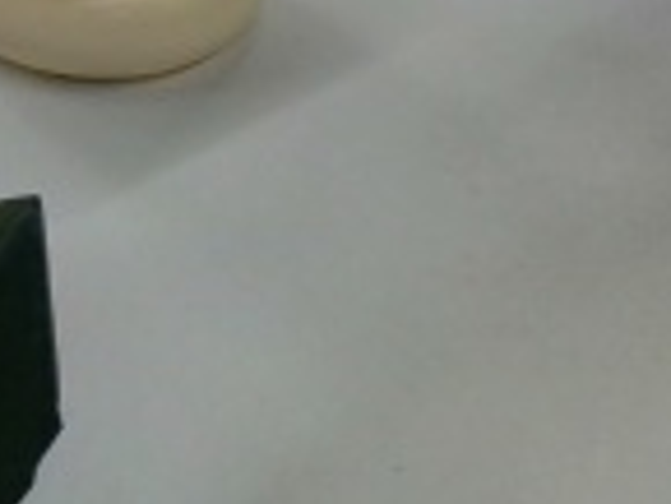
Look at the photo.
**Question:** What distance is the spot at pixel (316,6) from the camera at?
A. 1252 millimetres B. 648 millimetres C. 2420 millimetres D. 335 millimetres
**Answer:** D.

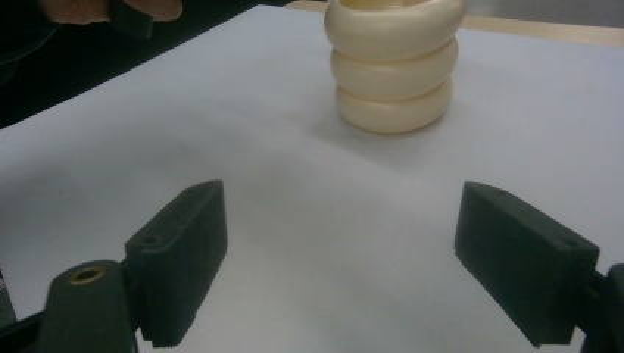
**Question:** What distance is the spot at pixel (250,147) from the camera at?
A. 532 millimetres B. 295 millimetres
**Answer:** B.

